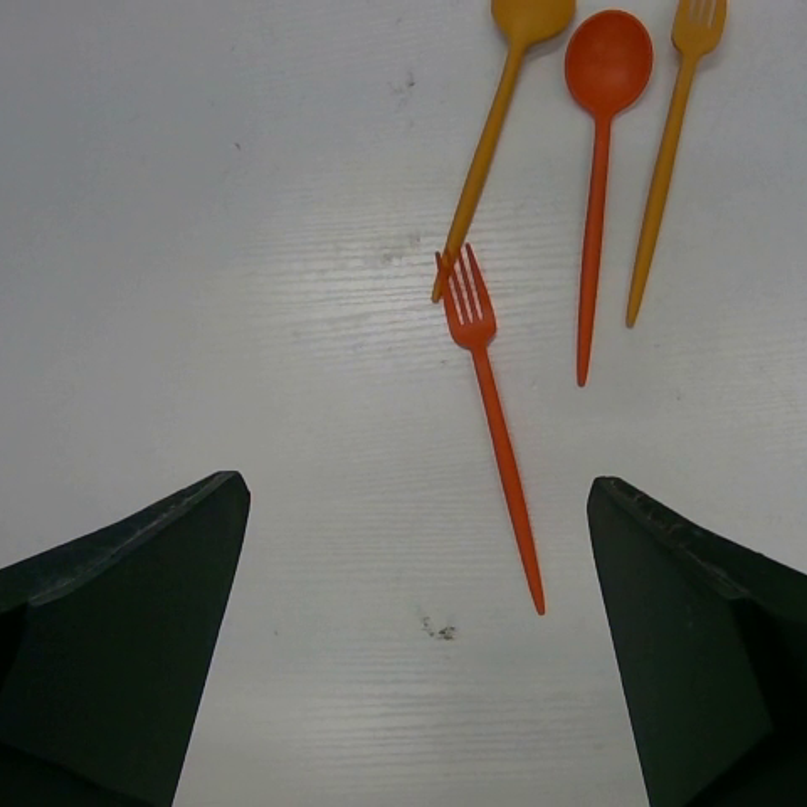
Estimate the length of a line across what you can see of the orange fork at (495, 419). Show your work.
Physical span ≈ 17.3 cm
Endpoints: (456, 260), (544, 613)
Apparent span = √((544 - 456)² + (613 - 260)²) = 364 px
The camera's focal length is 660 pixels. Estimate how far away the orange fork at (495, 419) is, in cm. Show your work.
Depth = focal length × physical span / apparent span = 660 × 17.3 / 364 = 31.4 cm
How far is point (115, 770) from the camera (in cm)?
9.3
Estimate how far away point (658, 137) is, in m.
0.314
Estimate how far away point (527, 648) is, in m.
0.306
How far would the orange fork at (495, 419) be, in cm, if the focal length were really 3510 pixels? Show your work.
Depth = focal length × physical span / apparent span = 3510 × 17.3 / 364 = 166.8 cm
